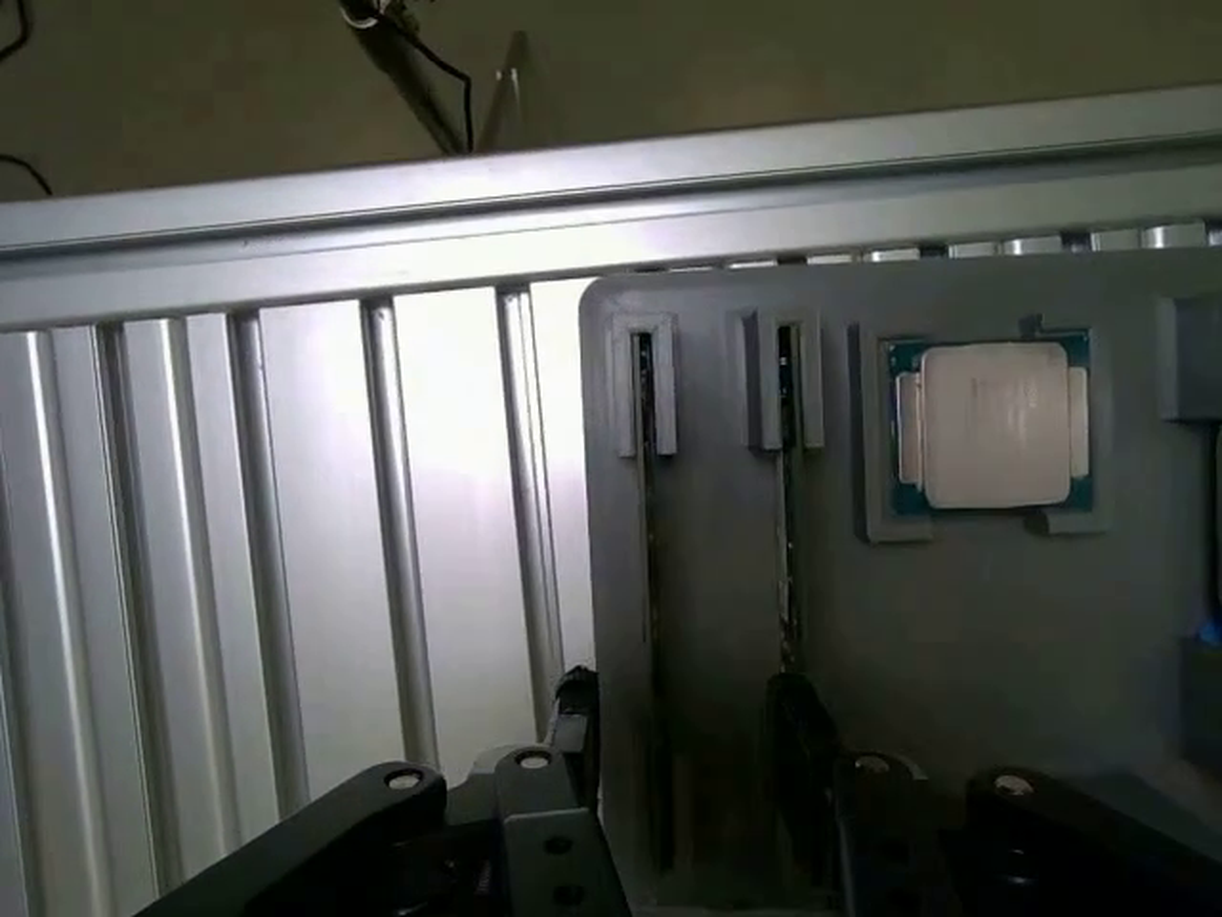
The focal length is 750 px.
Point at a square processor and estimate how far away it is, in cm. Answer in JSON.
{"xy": [990, 415], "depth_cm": 19.0}
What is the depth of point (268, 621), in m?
0.221
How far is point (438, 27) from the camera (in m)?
1.073
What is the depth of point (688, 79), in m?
1.071
